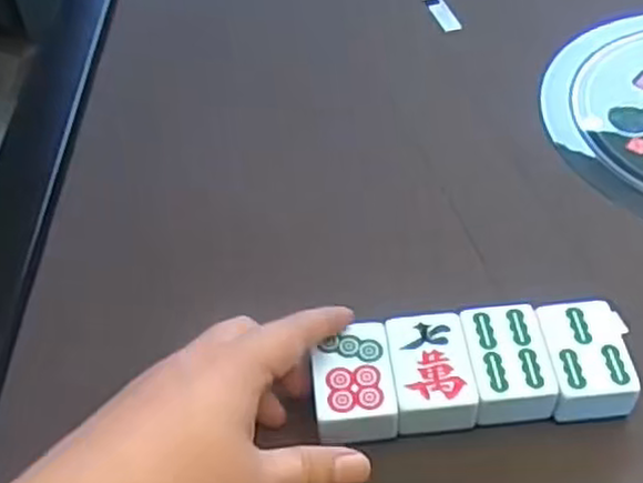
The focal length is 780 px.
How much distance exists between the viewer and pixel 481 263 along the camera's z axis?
17.51 inches

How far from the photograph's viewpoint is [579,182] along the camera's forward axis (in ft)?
1.580

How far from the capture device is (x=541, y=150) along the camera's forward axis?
1.647ft

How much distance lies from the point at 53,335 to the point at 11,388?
1.45 inches

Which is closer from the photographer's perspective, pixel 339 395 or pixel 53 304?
pixel 339 395

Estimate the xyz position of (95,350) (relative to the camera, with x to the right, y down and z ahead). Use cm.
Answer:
(-12.3, 5.9, 42.6)

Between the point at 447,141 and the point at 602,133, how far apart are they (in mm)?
100

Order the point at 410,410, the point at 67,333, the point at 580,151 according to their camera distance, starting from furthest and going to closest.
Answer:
the point at 580,151 > the point at 67,333 > the point at 410,410

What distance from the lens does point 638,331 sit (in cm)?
40.5

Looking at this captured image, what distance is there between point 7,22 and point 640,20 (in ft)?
5.626

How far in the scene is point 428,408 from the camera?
354 mm

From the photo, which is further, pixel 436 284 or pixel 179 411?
pixel 436 284

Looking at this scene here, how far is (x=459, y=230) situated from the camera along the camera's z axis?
46.1 centimetres

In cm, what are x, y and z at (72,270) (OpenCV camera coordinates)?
(-14.1, 1.6, 44.6)

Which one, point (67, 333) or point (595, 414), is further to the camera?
point (67, 333)

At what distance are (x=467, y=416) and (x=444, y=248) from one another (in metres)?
0.123

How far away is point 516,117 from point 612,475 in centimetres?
26.5

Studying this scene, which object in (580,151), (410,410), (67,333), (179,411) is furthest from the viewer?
(580,151)

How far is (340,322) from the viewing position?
0.371m

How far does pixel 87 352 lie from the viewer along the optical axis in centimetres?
42.4

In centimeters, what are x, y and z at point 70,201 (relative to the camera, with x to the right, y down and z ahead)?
(-15.1, -2.4, 47.4)

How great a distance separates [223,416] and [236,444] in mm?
12

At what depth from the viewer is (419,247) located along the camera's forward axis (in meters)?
0.470
